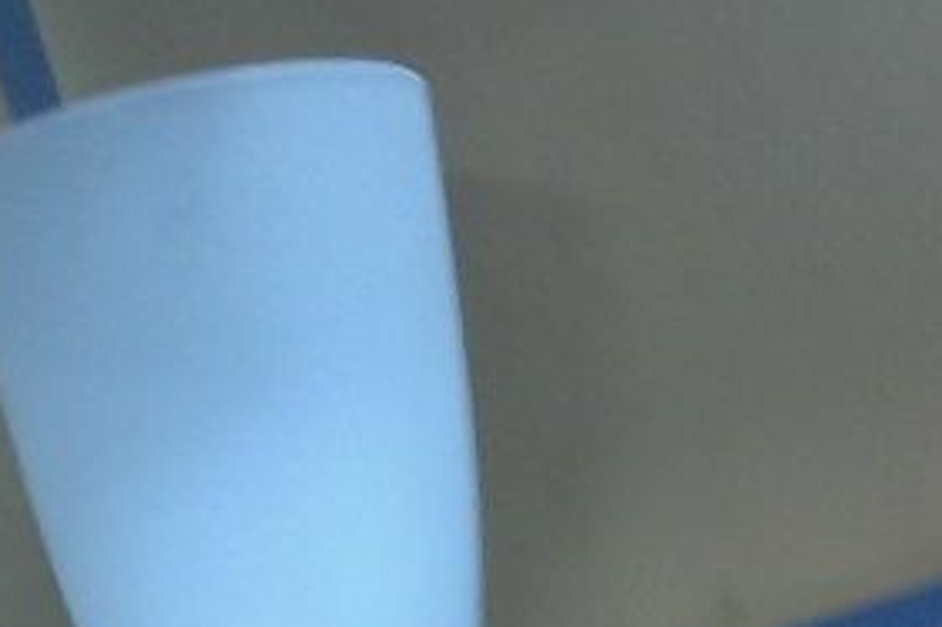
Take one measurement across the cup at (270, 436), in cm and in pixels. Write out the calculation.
Actual size ≈ 6.8 cm
Edge pixels: (24, 478), (467, 404)
Apparent size = sqrt((467 - 24)^2 + (478 - 404)^2) = 449 px
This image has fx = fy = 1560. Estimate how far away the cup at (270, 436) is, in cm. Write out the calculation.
Distance = focal length * actual size / apparent size = 1560 * 6.8 / 449 = 23.6 cm
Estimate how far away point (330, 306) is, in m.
0.22
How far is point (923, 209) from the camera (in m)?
0.29
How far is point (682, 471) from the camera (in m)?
0.29
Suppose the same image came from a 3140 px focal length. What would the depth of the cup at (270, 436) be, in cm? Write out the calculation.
Distance = focal length * actual size / apparent size = 3140 * 6.8 / 449 = 47.6 cm
